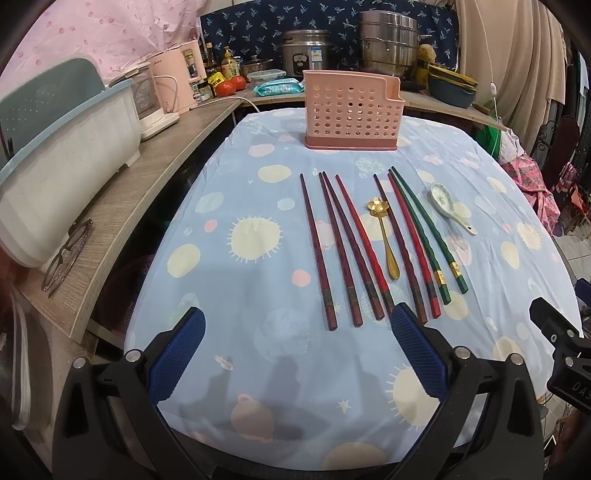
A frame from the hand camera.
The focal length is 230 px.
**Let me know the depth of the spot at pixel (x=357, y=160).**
The distance from the camera to the spot at pixel (x=357, y=160) is 0.357 m.

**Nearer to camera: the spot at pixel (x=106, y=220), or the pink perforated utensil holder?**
Between the pink perforated utensil holder and the spot at pixel (x=106, y=220), the nearer to the camera turns out to be the spot at pixel (x=106, y=220).

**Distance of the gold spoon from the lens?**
Relative to the camera, the gold spoon sits at a depth of 0.253 m.

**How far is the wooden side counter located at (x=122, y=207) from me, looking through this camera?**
In this image, the depth of the wooden side counter located at (x=122, y=207) is roughly 0.260 m.

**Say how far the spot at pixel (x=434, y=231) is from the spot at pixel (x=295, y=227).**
The straight-line distance between the spot at pixel (x=434, y=231) and the spot at pixel (x=295, y=227) is 0.176 m.

